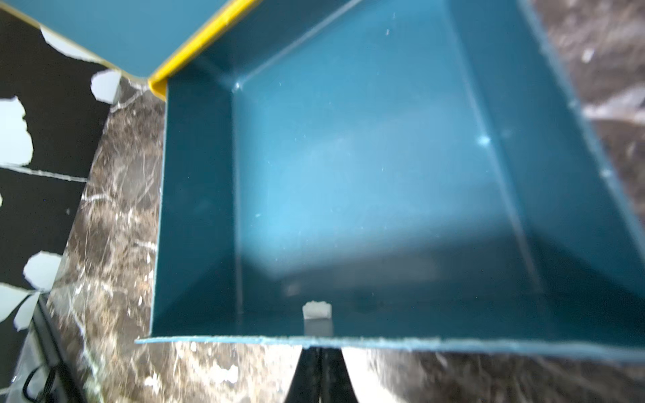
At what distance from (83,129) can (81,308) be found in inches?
13.00

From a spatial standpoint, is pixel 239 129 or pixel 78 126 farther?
pixel 78 126

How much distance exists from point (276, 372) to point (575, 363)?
0.15 metres

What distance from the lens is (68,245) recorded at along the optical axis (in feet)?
1.34

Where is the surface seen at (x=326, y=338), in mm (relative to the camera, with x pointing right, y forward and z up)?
(3, 72, -39)

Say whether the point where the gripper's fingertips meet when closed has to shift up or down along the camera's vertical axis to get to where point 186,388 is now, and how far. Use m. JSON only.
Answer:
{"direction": "down", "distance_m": 0.090}

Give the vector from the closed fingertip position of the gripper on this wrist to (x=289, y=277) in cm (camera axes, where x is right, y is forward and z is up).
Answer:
(-1.9, 5.0, 0.8)

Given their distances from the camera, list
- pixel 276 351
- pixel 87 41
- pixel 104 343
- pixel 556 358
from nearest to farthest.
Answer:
pixel 556 358
pixel 87 41
pixel 276 351
pixel 104 343

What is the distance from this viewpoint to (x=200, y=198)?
14.8 cm

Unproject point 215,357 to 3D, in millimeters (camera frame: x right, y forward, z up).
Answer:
(-81, 178, -110)

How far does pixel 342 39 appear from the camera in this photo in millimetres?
149

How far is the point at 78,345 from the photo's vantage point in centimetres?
30.8

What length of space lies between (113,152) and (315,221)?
42.7 cm

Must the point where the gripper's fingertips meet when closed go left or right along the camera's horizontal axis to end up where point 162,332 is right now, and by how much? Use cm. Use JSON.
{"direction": "left", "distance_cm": 8.3}

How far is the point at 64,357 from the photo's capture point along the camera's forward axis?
1.053ft

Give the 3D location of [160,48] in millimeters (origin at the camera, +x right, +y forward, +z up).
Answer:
(-88, 125, 82)

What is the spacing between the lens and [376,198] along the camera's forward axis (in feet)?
0.41

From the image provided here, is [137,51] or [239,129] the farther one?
[239,129]

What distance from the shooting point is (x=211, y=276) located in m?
0.14

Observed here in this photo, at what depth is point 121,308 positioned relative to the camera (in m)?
0.27

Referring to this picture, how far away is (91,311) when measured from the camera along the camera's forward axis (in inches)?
12.07

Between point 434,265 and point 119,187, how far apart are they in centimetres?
42.6

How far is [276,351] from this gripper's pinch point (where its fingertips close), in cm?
7.4

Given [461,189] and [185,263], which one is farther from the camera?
[185,263]

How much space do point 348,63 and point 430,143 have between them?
7.3 cm

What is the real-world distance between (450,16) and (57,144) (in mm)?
638

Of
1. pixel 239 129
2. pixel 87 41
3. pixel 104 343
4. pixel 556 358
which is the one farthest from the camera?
pixel 104 343
